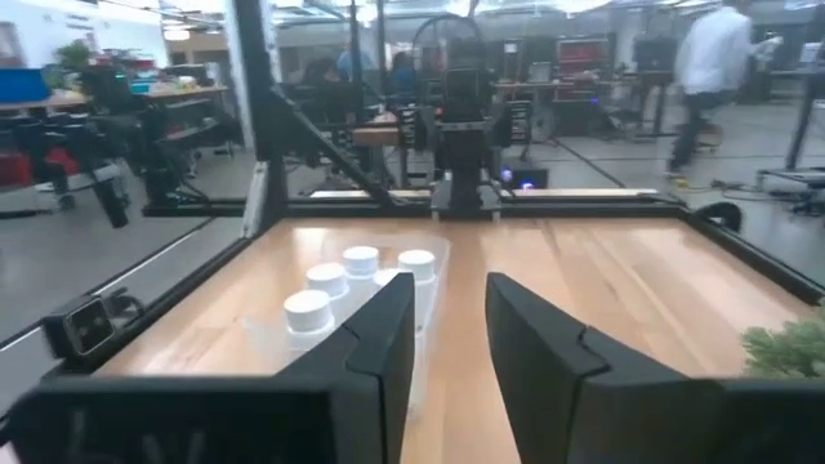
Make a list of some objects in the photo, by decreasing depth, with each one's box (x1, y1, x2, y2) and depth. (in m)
clear plastic bin: [244, 232, 450, 416], 0.423 m
green artificial plant: [741, 300, 825, 379], 0.225 m

